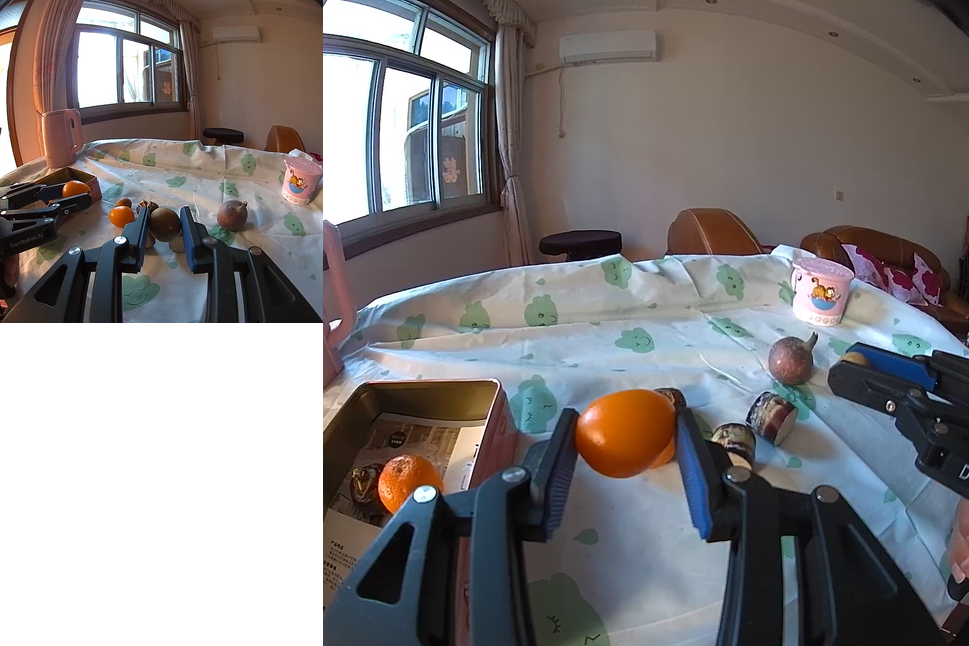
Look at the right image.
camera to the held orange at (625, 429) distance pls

0.10 m.

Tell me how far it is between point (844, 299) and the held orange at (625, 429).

0.43 m.

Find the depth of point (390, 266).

1.00 m.

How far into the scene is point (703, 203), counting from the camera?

2.34 m.

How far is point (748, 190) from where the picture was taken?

2.28 m.

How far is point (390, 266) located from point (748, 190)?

2.52 m.

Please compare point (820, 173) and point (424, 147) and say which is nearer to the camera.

Point (424, 147).

